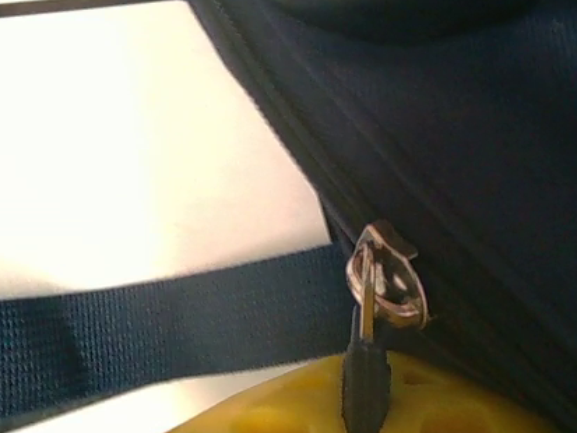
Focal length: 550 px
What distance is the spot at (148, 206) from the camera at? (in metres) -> I'd estimate 0.147 meters.
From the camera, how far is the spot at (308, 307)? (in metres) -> About 0.146 meters from the camera.
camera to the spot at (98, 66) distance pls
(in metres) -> Maybe 0.149 meters.
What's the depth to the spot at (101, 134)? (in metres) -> 0.147 meters from the camera.
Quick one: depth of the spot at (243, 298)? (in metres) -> Roughly 0.145 meters.
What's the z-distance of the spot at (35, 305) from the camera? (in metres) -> I'd say 0.138 meters.
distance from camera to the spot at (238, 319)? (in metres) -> That's 0.144 meters.
